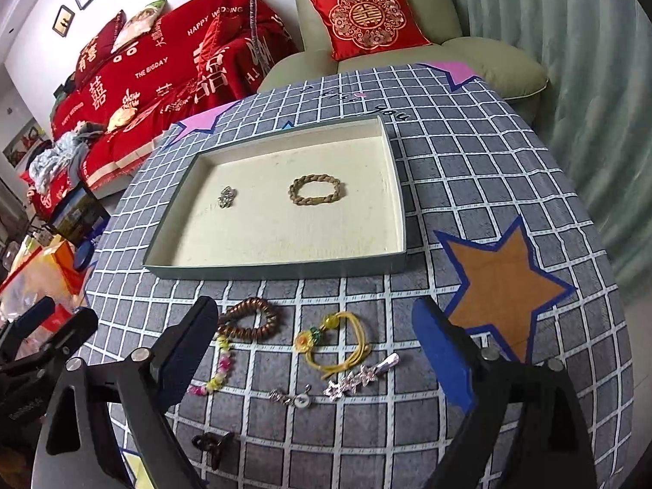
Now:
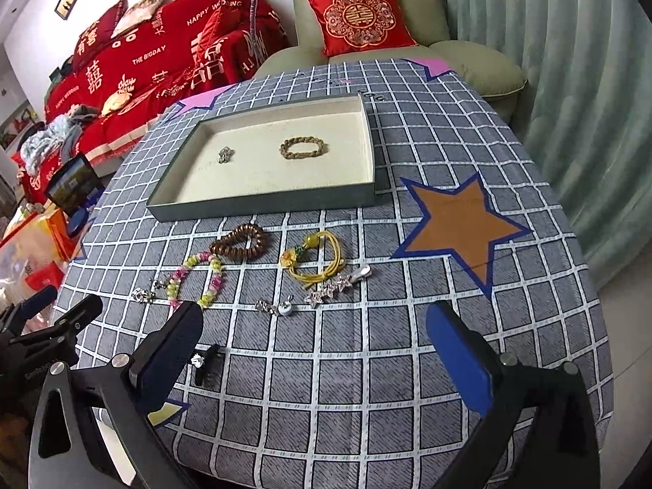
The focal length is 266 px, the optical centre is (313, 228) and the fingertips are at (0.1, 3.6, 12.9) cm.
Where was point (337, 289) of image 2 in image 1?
[360, 383]
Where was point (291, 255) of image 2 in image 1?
[307, 339]
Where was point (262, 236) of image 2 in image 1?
[273, 313]
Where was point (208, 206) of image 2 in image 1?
[210, 271]
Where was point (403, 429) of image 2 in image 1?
out of view
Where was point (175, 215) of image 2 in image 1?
[175, 275]
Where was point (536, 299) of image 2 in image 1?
[572, 372]
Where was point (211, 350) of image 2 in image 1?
[226, 437]
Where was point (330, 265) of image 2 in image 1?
[353, 352]
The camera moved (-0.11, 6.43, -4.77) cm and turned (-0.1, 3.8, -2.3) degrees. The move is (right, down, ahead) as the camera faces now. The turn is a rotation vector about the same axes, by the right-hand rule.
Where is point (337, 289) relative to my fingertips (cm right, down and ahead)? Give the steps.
Match in image 1: (360, 383)
Lens distortion: too large to triangulate
Estimated depth ≈ 22.6 cm
Right of the camera = (x - centre x) * depth / focal length = (337 - 313) * 22.6 / 266 = 2.0 cm
Down from the camera = (y - centre y) * depth / focal length = (289 - 228) * 22.6 / 266 = 5.2 cm
Offset = (right, down, depth) - fingertips = (2.0, 5.2, 22.6) - (0.1, 3.6, 12.9) = (1.9, 1.6, 9.7) cm
Between the fingers? no
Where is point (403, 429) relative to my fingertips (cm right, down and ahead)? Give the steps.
Match in image 1: out of view, so can't triangulate
Estimated depth ≈ 14.6 cm
Right of the camera ≈ 6.7 cm
Down from the camera ≈ 14.9 cm
Offset = (right, down, depth) - fingertips = (6.7, 14.9, 14.6) - (0.1, 3.6, 12.9) = (6.6, 11.3, 1.7) cm
Between the fingers? no
